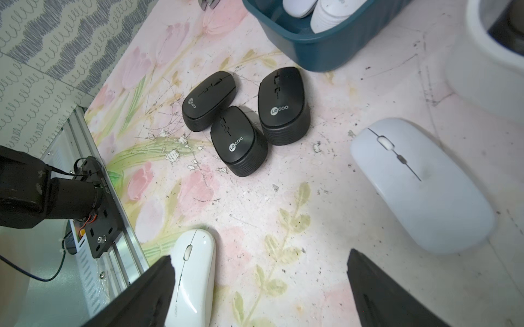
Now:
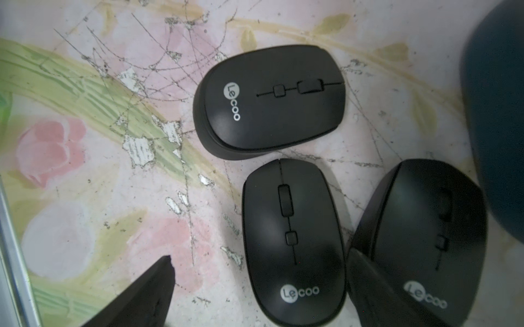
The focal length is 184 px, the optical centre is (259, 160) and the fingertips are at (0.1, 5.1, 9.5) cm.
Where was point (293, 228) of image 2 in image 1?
[227, 127]
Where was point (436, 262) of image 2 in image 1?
[277, 96]
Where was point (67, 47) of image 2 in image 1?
[139, 139]
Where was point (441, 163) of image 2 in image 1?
[278, 69]
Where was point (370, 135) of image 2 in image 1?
[254, 84]
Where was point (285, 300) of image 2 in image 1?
[231, 151]
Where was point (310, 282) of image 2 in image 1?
[238, 138]
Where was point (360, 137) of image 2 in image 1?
[250, 87]
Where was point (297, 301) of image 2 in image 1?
[235, 147]
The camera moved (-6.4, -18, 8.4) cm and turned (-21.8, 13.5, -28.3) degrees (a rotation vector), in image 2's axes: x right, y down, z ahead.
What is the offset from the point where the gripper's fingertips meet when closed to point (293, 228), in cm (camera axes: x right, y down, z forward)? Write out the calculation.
Match in image 1: (227, 127)
Lens distortion: small
With the camera's turn undone = (227, 127) rotated by (21.8, -13.5, 28.3) degrees = (216, 15)
Disparity in y = 15 - 228 = -213 px
Pixels from centre = 15 - 160 = -145 px
Depth = (focal length × move down - pixels from centre × move ahead) / disparity = (184 × (-18) - (-145) × 8.4) / (-213) = (-3312 - (-1218)) / (-213) = -2094 / (-213) = 9.8 cm
Right of the camera ≈ 1.8 cm
Down from the camera ≈ 3.4 cm
From the fingertips = (right, down, depth) - fingertips = (1.8, 3.4, 9.8) - (0.1, 5.1, 9.5) = (1.7, -1.7, 0.3) cm
Between the fingers? maybe
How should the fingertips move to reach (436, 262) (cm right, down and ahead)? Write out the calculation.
Match in image 1: (277, 96)
Lens distortion: small
With the camera's turn undone = (277, 96) rotated by (21.8, -13.5, 28.3) degrees = (288, 16)
Disparity in y = 16 - 262 = -246 px
Pixels from centre = 16 - 160 = -144 px
Depth = (focal length × move down - pixels from centre × move ahead) / disparity = (184 × (-18) - (-144) × 8.4) / (-246) = (-3312 - (-1209.6)) / (-246) = -2102.4 / (-246) = 8.5 cm
Right of the camera ≈ 8.3 cm
Down from the camera ≈ 4.5 cm
From the fingertips = (right, down, depth) - fingertips = (8.3, 4.5, 8.5) - (0.1, 5.1, 9.5) = (8.2, -0.6, -1.0) cm
Between the fingers? no
